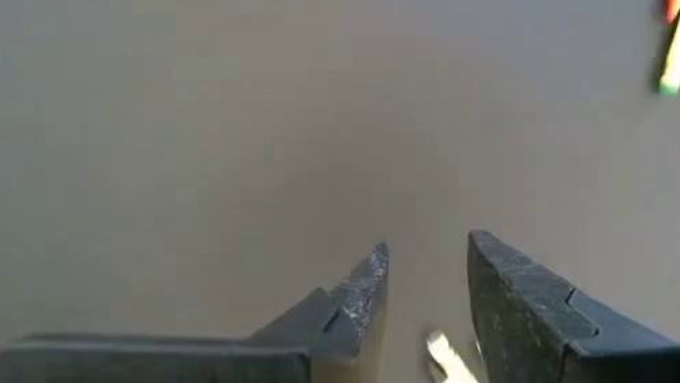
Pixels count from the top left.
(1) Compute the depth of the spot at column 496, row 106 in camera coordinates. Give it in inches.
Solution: about 7.9 in
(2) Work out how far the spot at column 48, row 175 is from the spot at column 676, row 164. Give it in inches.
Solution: about 11.5 in
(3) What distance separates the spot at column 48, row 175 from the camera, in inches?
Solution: about 7.2 in
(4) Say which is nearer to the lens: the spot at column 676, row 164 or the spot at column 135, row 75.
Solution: the spot at column 135, row 75
